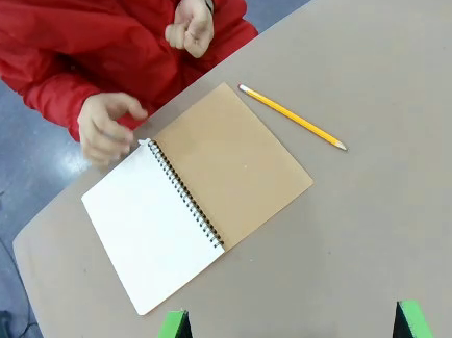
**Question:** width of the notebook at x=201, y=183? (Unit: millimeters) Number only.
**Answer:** 281

